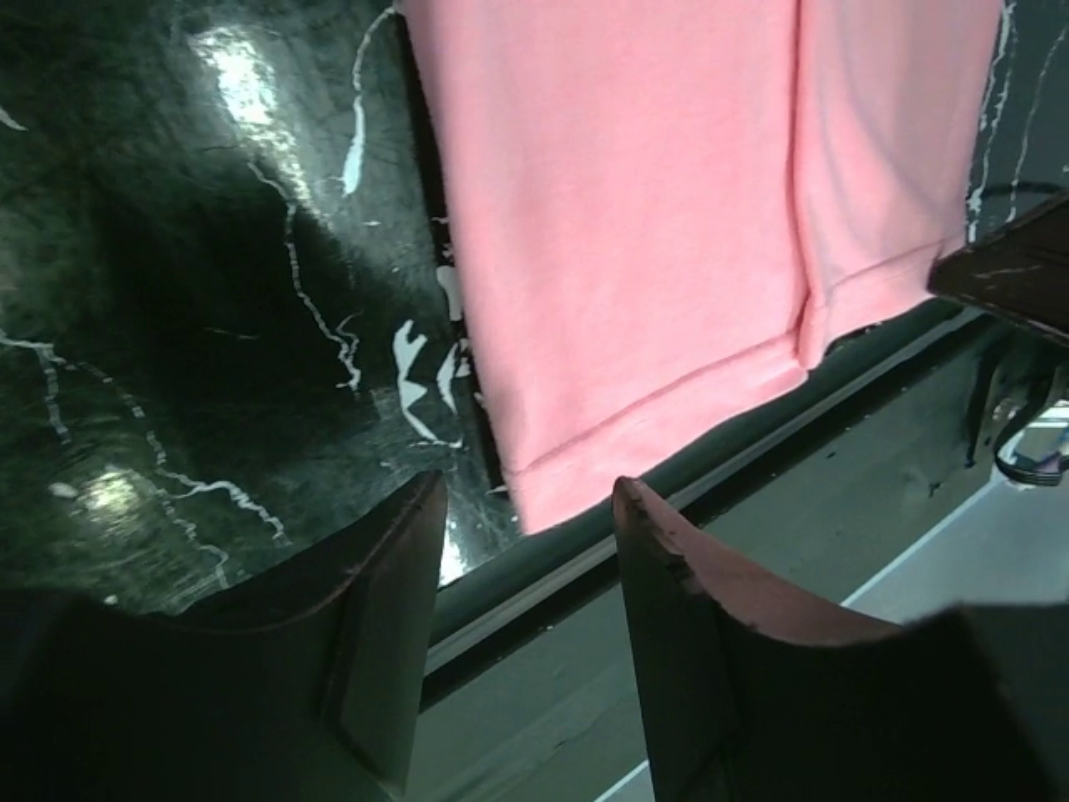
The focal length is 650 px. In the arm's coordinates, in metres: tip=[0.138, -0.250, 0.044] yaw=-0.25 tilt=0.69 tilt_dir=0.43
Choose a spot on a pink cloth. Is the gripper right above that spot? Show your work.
Pink cloth: pixel (699, 187)
Spot straight below the gripper: (458, 428)
Error right in the picture: about 0.072 m
Error up in the picture: about 0.059 m
Picture right, in the arm's axes = (cos(yaw), sin(yaw)) = (cos(-0.25), sin(-0.25)) = (0.969, -0.247)
Picture up, in the arm's axes = (-sin(yaw), cos(yaw)) = (0.247, 0.969)
Move = error right * picture right + error up * picture up = 0.072 * (0.969, -0.247) + 0.059 * (0.247, 0.969) = (0.084, 0.039) m
Target = tip + move = (0.138, -0.250) + (0.084, 0.039) = (0.222, -0.211) m
Distance to move = sqrt(0.084^2 + 0.039^2) = 0.093 m
Lined up (within 0.02 m)? 0.093 >= 0.02, so no
